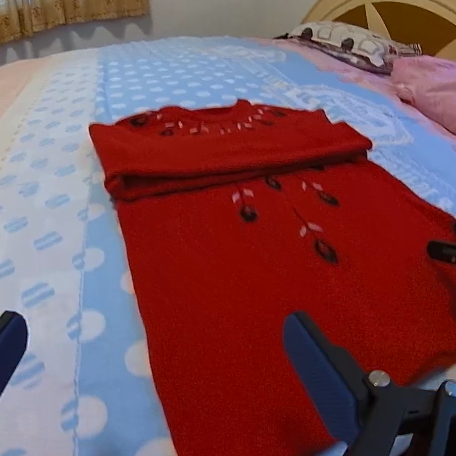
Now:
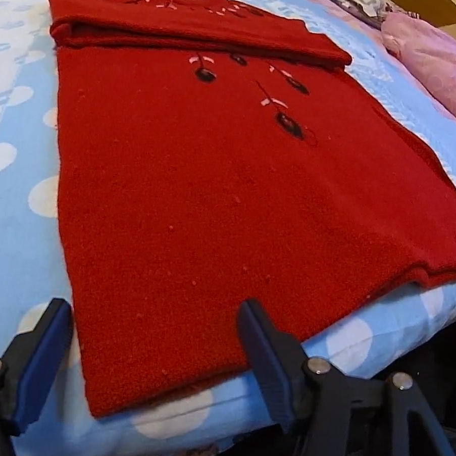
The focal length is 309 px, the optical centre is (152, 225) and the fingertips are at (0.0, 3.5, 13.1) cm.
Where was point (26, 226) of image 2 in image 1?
[128, 386]
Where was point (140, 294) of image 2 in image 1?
[222, 430]
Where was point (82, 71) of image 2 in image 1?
[143, 230]
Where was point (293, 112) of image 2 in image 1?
[327, 235]
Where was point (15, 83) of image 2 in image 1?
[86, 243]
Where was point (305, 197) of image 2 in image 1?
[345, 328]
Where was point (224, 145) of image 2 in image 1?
[273, 293]
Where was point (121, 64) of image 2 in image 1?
[175, 216]
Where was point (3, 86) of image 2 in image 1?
[75, 247]
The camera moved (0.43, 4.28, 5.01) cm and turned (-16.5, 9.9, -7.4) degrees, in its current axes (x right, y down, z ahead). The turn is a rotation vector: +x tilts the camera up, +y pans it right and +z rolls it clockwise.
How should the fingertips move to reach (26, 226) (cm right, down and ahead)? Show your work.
Match in image 1: (128, 386)
Lens distortion: too large to triangulate
Depth by eye ~ 14.1 cm
Right of the camera ~ -6.1 cm
Down from the camera ~ 0.1 cm
From the fingertips = (right, down, depth) - fingertips = (-6.1, 0.1, 14.1) - (0.0, 3.5, 13.1) = (-6.1, -3.4, 1.0) cm
Is that point where the fingertips would close? no
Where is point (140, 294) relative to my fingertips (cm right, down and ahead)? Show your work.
Match in image 1: (222, 430)
Lens distortion: too large to triangulate
Depth by eye ~ 11.8 cm
Right of the camera = (x - centre x) * depth / focal length = (140 - 152) * 11.8 / 309 = -0.5 cm
Down from the camera = (y - centre y) * depth / focal length = (294 - 225) * 11.8 / 309 = 2.6 cm
From the fingertips = (right, down, depth) - fingertips = (-0.5, 2.6, 11.8) - (0.0, 3.5, 13.1) = (-0.5, -0.9, -1.3) cm
Is that point where the fingertips would close? maybe
